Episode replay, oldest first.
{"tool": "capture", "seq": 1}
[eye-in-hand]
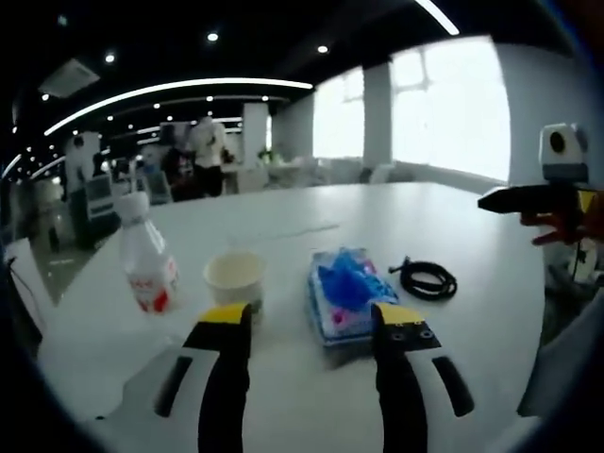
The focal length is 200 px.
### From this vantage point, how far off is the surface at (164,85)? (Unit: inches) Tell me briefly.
Around 93.8 inches.

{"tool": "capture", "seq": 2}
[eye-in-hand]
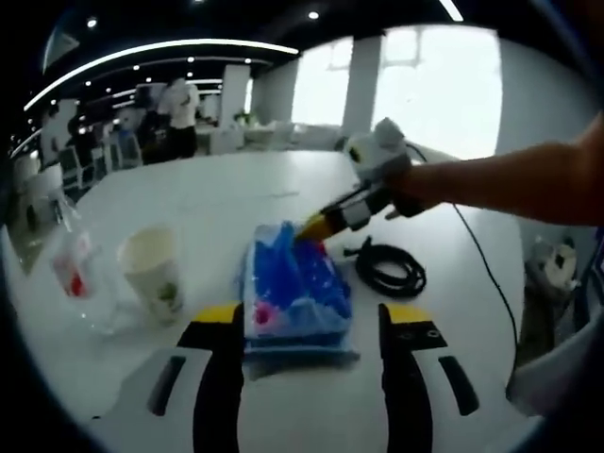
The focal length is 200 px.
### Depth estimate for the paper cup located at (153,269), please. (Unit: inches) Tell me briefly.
Maybe 4.7 inches.

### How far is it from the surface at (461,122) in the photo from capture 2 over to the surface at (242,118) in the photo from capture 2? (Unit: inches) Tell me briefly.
Roughly 121.2 inches.

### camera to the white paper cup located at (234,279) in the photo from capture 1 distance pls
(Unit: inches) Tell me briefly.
Depth: 8.3 inches.

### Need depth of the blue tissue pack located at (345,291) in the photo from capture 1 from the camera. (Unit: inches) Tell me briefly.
Somewhere near 9.2 inches.

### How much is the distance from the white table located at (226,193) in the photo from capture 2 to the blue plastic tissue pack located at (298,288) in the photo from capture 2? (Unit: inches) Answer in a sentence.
The distance is about 14.9 inches.

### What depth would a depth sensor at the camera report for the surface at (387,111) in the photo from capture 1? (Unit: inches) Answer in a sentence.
It's 100.0 inches away.

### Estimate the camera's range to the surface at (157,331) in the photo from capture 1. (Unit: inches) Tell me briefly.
Approximately 6.8 inches.

